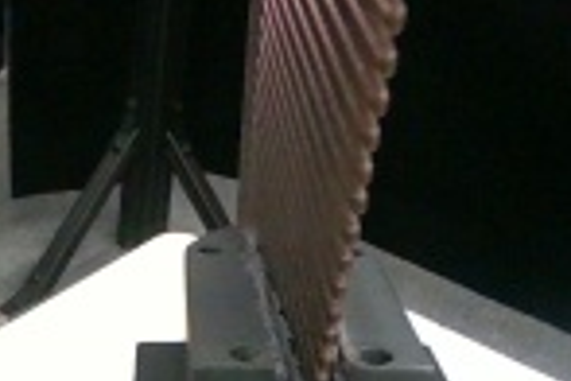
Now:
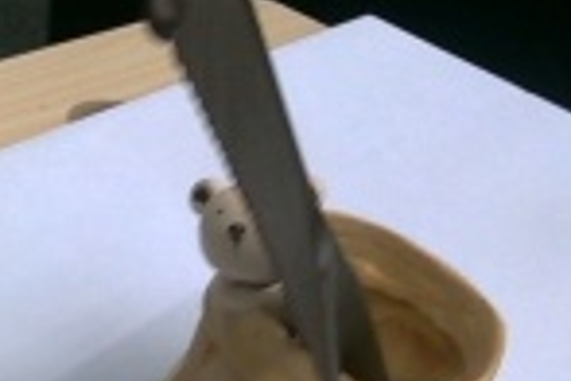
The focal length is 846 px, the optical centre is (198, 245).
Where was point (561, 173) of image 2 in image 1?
out of view
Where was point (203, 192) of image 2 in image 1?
out of view
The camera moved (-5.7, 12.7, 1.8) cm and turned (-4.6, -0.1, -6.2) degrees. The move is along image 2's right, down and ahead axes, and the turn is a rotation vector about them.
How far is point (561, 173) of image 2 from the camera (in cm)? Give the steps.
Same point in image 1: out of view, so can't triangulate
Estimated depth ≈ 47.0 cm
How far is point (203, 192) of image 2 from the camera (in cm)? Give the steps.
Same point in image 1: out of view, so can't triangulate
Estimated depth ≈ 21.5 cm
